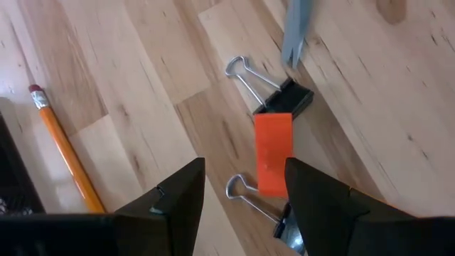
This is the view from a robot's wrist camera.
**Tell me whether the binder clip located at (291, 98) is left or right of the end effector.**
right

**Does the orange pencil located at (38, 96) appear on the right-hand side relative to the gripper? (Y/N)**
N

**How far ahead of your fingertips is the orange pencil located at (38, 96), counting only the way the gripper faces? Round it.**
3 inches

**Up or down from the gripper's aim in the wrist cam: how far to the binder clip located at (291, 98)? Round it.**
1 inch up

